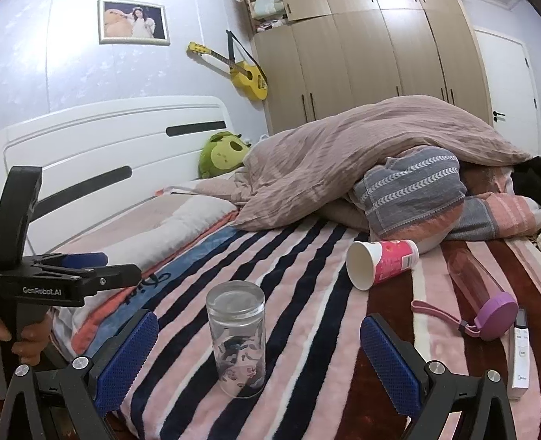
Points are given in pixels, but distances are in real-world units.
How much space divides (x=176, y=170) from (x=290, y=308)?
3.317 ft

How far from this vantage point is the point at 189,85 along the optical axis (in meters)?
1.381

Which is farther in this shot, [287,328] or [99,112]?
[99,112]

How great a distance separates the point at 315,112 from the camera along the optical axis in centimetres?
205.3

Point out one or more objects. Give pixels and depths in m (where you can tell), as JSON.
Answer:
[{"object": "pink printed wall", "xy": [379, 262], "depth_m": 0.346}, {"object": "slim white box", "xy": [519, 357]}]

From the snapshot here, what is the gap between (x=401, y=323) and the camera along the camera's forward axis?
0.929 ft

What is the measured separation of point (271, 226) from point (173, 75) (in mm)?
1248

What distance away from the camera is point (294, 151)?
82.3 cm

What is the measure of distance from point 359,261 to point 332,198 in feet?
0.917

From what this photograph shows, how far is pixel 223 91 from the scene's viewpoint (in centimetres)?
168.3

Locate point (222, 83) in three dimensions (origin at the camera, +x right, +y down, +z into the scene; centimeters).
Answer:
(-36.1, -109.2, 167.4)

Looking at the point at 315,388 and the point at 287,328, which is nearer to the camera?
the point at 315,388

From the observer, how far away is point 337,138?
0.650 m

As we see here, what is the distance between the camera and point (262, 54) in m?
1.997

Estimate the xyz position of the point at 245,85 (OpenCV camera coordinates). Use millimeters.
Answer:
(-201, -1169, 1860)

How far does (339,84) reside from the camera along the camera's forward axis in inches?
72.77

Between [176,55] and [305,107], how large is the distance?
1240mm

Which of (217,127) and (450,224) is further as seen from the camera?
(217,127)
